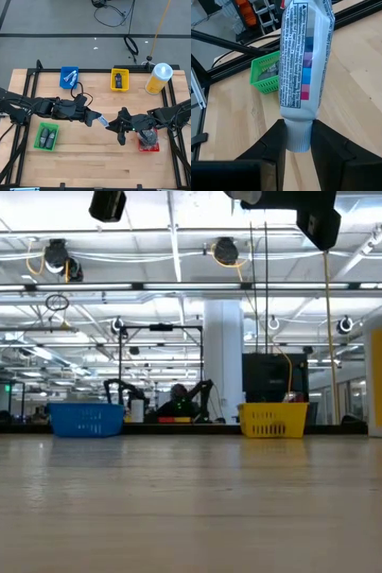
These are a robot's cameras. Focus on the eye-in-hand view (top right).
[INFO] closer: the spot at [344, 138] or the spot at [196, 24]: the spot at [344, 138]
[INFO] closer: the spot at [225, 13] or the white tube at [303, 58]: the white tube at [303, 58]
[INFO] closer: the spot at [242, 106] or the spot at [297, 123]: the spot at [297, 123]
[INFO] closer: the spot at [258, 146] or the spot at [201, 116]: the spot at [258, 146]
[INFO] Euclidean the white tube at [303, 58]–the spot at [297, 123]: 3.6 cm
